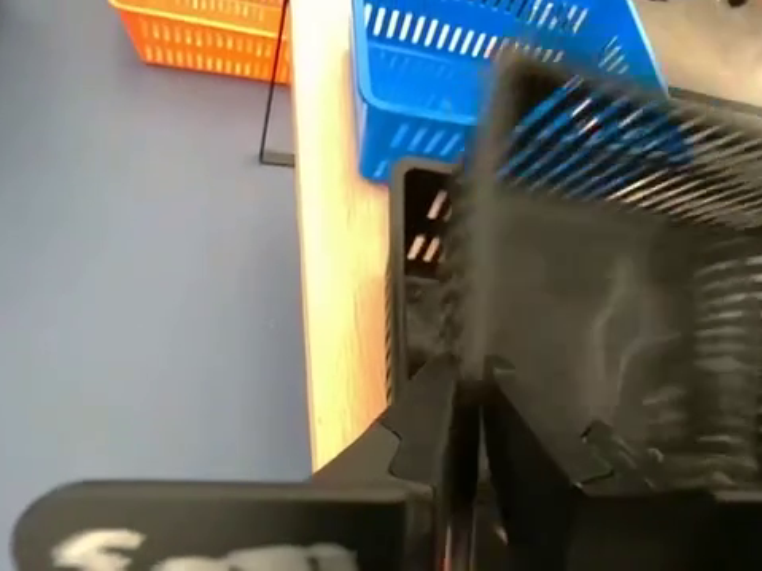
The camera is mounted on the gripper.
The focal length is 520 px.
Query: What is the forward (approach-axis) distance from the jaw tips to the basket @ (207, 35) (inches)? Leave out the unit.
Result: 12.0
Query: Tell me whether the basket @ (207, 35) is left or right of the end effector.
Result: left
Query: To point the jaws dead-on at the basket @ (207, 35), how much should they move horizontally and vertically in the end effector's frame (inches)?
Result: 6.2 to the left, then 3.8 up
